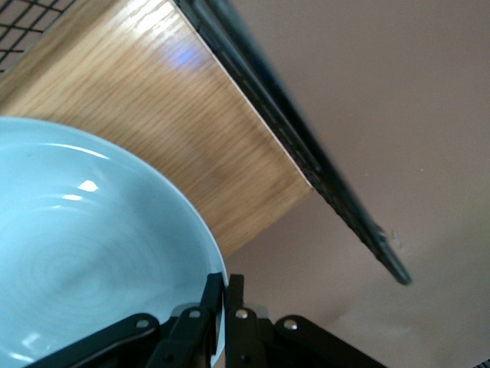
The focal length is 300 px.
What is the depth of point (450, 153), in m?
0.38
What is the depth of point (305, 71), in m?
0.31
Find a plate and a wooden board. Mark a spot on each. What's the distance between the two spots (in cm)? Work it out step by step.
Plate: at (104, 244), depth: about 17.2 cm
Wooden board: at (123, 72), depth: about 14.5 cm
Offset in the image plane: about 9.3 cm
Depth offset = 17.2 - 14.5 = 2.7 cm
Distance = sqrt(offset in the image plane^2 + depth offset^2) = sqrt(9.3^2 + 2.7^2) = 9.7 cm
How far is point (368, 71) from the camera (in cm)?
32.2
